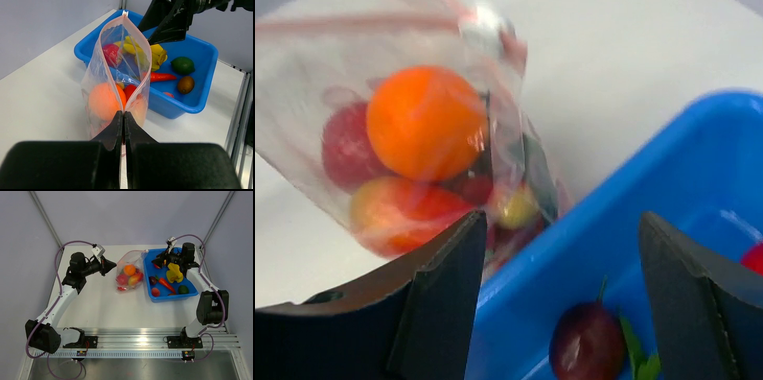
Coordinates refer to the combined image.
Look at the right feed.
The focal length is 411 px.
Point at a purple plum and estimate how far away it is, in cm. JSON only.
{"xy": [587, 346], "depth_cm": 29.0}
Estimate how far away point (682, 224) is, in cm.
36.4
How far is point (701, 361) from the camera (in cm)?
8.2
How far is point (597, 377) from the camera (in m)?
0.287
